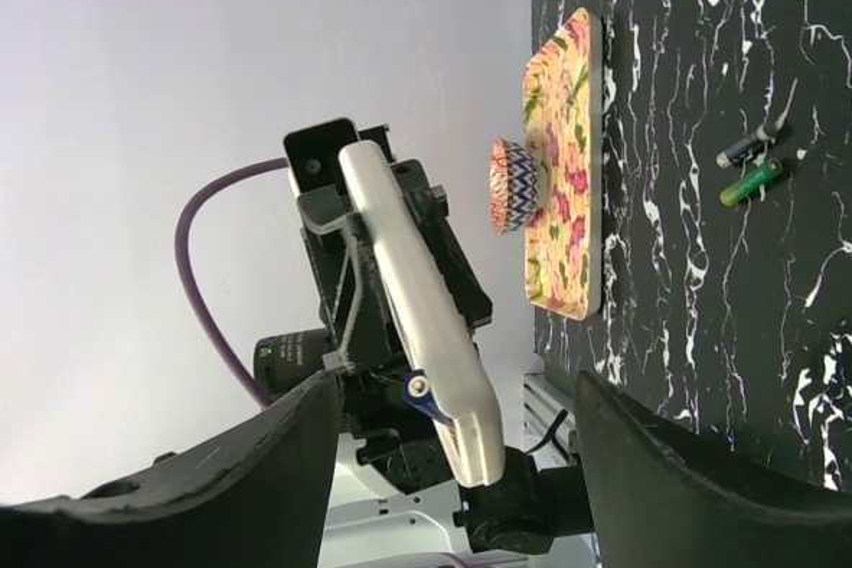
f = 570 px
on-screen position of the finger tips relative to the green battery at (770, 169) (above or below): Below
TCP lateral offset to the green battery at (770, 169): Right 16.6 cm
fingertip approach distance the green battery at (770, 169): 17.3 cm
